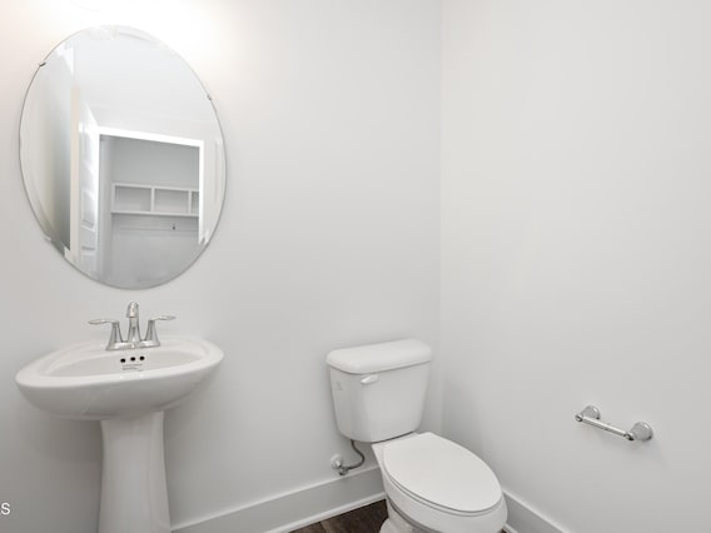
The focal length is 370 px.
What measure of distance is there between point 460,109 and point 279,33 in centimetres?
86

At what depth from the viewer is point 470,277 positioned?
66.7 inches

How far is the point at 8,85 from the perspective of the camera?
1.17 metres

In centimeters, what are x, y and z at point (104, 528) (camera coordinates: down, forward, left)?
(77, 112, 74)

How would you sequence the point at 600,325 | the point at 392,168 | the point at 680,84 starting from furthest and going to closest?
the point at 392,168, the point at 600,325, the point at 680,84

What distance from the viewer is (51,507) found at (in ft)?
4.04

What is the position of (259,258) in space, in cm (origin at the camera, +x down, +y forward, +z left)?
(-3, 148, 38)

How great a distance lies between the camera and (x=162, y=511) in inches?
46.8

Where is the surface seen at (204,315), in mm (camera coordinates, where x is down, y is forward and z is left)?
(184, 1400, 557)

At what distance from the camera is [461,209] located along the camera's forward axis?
175 centimetres

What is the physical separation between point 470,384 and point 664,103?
1269 millimetres

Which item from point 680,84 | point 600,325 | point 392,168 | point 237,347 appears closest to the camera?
point 680,84

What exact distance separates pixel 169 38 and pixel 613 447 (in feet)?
6.64

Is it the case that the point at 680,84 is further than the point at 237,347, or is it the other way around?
the point at 237,347

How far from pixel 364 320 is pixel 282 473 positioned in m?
0.71

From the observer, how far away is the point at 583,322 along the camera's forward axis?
122cm

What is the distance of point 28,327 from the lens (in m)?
1.20

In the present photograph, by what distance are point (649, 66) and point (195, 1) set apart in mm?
1507

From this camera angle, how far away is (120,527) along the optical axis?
1.11 m

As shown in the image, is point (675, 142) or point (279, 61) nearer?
point (675, 142)

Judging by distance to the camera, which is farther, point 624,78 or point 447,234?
point 447,234

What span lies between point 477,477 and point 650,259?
854 millimetres

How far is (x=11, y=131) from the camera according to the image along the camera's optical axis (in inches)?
46.4
